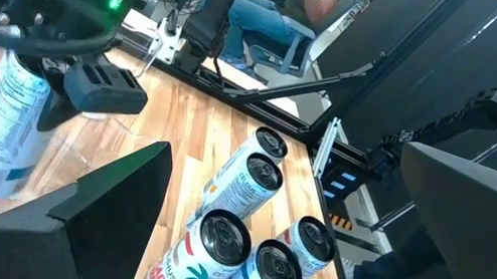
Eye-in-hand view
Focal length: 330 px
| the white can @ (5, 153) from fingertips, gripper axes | left 24.6 cm; down 9.1 cm; forward 16.5 cm |
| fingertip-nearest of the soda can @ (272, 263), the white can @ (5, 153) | soda can |
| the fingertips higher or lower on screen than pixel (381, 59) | lower |
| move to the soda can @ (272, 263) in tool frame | left 0.1 cm; down 19.4 cm; forward 14.0 cm |
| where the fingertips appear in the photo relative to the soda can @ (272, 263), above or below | above |
